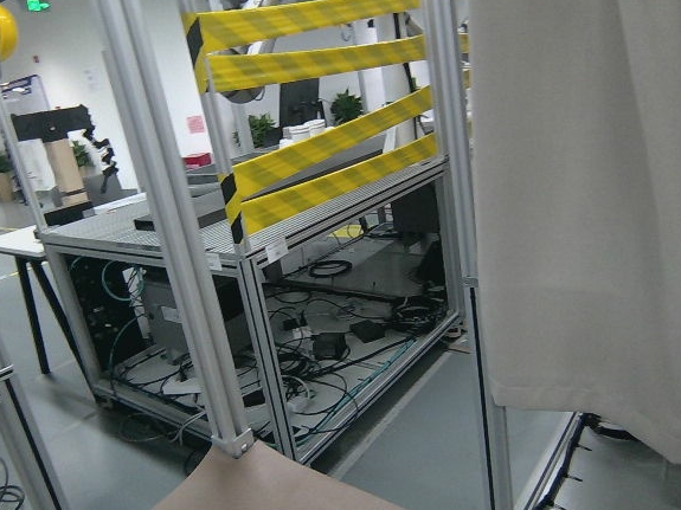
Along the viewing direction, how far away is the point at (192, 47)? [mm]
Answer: Around 1299mm.
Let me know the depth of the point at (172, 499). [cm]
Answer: The point at (172, 499) sits about 54.5cm away.
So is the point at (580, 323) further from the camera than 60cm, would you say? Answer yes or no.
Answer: yes
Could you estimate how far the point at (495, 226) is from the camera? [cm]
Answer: It's roughly 95.0cm from the lens.
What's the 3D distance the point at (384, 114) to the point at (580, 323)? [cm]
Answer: Somewhere around 123.4cm.
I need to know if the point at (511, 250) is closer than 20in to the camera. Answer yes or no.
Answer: no
